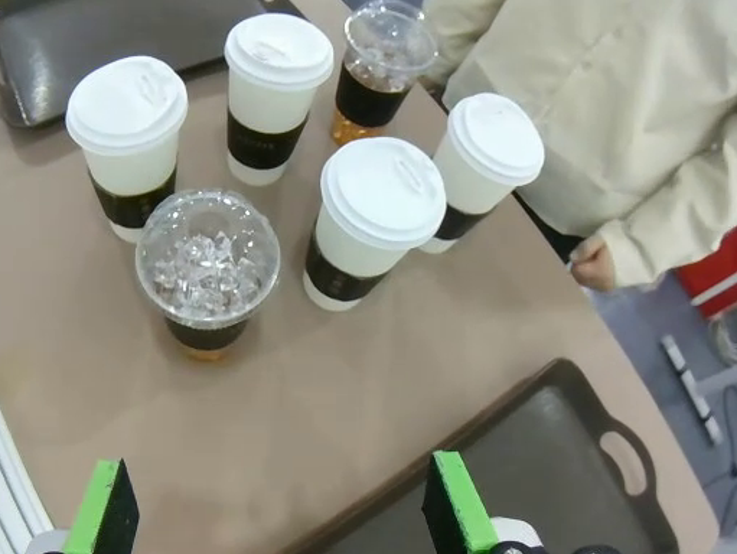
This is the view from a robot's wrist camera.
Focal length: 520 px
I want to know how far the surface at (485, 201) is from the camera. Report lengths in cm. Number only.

44.5

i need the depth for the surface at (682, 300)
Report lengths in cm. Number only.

201.5

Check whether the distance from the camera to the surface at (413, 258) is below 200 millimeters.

No

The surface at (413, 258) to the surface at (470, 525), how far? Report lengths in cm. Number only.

44.8

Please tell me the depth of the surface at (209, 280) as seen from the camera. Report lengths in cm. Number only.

29.0

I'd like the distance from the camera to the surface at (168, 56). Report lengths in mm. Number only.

561

